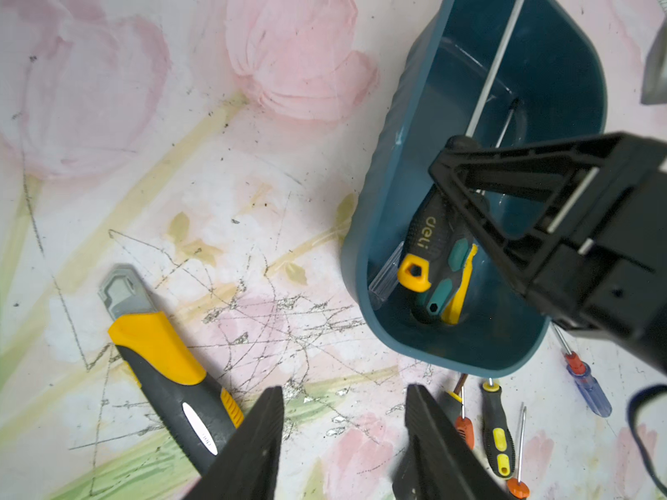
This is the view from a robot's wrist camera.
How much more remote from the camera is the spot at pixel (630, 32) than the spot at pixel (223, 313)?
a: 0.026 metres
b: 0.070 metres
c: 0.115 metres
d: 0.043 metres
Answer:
c
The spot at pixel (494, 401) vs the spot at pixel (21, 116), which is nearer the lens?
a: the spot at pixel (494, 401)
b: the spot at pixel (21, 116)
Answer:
b
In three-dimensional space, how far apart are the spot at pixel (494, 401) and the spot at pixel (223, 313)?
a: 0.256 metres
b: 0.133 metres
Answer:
a
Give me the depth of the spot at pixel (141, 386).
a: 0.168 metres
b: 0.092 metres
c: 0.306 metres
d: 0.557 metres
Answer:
a
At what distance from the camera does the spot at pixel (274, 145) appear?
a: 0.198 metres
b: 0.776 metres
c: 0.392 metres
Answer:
a
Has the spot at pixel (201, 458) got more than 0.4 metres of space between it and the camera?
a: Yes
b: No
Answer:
b
